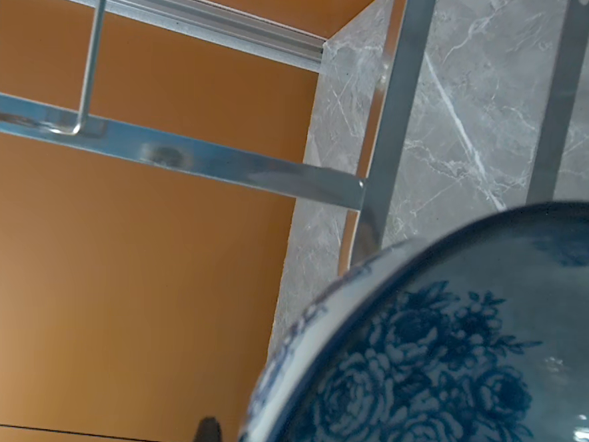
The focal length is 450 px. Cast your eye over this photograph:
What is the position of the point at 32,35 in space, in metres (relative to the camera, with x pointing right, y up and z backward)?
(-0.397, 0.261, -0.619)

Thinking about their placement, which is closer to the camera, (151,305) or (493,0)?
(493,0)

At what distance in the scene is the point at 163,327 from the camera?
700 mm

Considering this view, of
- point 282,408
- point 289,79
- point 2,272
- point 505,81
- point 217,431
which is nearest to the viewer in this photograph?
point 282,408

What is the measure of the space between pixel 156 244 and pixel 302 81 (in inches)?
13.84

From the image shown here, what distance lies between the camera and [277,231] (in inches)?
29.65

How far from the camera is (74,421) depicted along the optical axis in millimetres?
664

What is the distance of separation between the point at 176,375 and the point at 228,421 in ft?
0.368

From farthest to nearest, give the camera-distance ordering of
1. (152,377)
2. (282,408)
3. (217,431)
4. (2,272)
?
(152,377) > (2,272) > (217,431) > (282,408)

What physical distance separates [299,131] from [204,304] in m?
0.310

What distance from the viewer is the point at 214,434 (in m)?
0.093

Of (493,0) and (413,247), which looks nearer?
(413,247)

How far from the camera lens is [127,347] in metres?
0.684

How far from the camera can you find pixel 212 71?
70.9 centimetres

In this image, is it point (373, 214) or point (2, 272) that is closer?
point (373, 214)

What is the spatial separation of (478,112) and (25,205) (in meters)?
0.609

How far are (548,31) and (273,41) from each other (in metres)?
0.498

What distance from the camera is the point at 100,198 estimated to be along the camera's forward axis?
0.661m

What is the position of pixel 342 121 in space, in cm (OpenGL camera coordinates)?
(5.8, 12.1, -58.1)

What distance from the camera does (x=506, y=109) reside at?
1.051 feet

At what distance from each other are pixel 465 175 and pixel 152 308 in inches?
20.40

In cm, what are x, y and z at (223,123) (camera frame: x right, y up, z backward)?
(-11.9, 15.1, -71.7)

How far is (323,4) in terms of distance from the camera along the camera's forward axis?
24.58 inches
